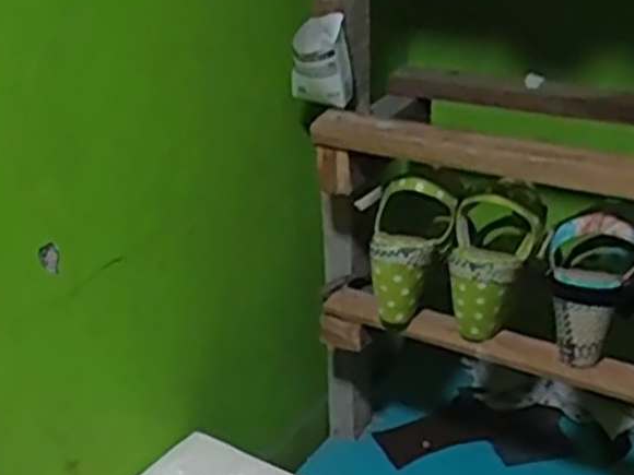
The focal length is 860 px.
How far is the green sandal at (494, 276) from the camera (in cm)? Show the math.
Opposite edges: (519, 203), (461, 336)
True size ≈ 13.8 cm
Apparent size = √((519 - 461)² + (336 - 203)²) = 145 px
Depth = focal length · true size / apparent size = 860 · 13.8 / 145 = 81.8 cm
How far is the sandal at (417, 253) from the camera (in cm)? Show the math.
Opposite edges: (425, 177), (385, 326)
True size ≈ 15.1 cm
Apparent size = √((425 - 385)² + (326 - 177)²) = 154 px
Depth = focal length · true size / apparent size = 860 · 15.1 / 154 = 84.3 cm
